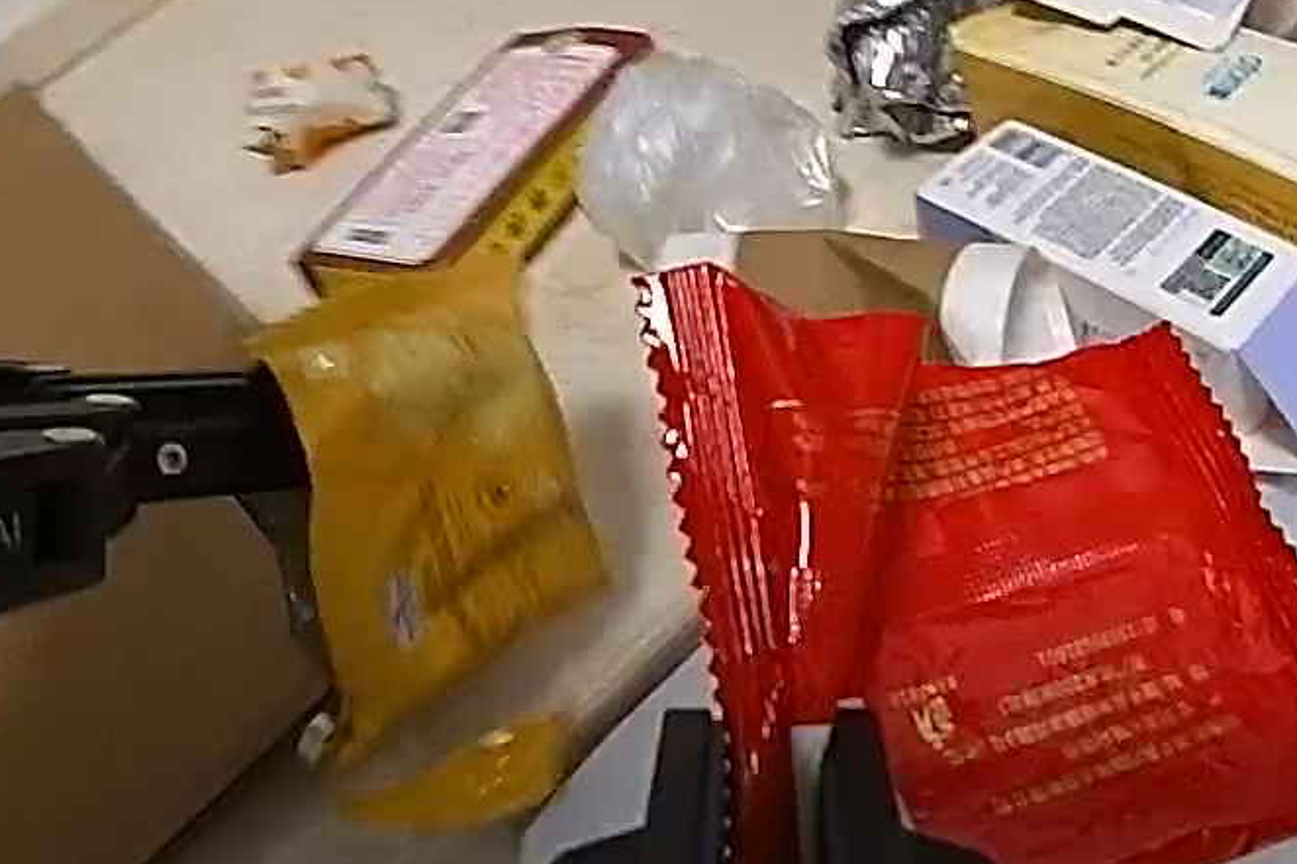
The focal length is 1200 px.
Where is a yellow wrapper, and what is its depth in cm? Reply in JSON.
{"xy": [449, 518], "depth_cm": 20.0}
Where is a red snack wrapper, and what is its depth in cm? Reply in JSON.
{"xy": [1113, 686], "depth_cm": 13.4}
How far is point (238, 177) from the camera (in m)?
0.42
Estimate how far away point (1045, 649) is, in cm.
13.6
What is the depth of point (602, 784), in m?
0.22
